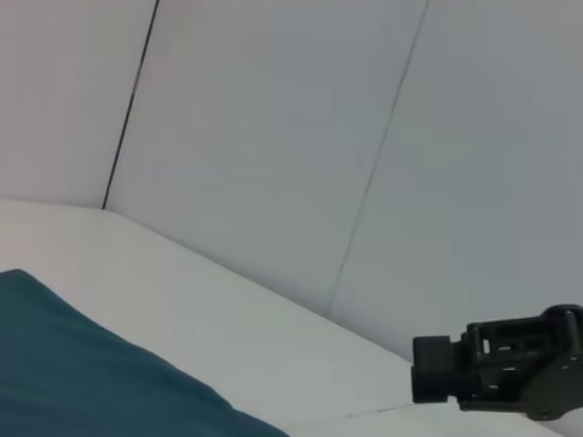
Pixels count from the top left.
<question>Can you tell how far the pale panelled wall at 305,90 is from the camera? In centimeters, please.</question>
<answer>103.8 centimeters</answer>
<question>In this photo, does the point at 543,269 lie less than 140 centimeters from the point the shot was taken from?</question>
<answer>yes</answer>
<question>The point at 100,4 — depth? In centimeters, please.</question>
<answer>110.1 centimeters</answer>
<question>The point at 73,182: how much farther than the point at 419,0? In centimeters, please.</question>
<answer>19.5 centimeters</answer>
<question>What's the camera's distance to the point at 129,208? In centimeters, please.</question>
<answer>118.5 centimeters</answer>
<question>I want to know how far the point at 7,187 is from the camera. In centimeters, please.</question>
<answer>107.5 centimeters</answer>
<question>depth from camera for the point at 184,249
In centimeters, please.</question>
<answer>110.8 centimeters</answer>
